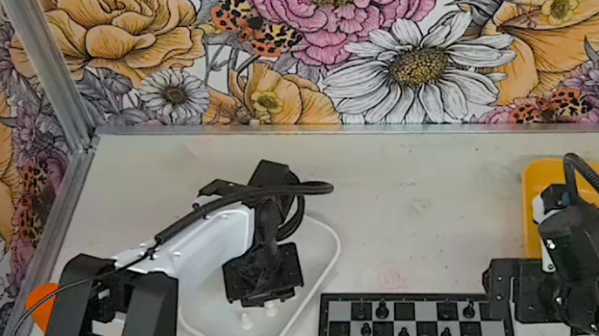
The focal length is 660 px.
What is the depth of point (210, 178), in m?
1.181
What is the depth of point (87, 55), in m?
1.160
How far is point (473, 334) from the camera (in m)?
0.953
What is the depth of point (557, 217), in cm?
62.1
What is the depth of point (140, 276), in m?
0.545
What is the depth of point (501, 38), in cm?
113.6
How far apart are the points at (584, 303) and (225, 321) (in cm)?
55.3
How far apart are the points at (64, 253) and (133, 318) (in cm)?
63.5
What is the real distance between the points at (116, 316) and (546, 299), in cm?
41.3
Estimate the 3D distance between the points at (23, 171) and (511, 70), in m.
0.852
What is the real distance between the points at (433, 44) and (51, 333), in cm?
80.5
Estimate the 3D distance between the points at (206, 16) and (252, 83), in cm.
15.5
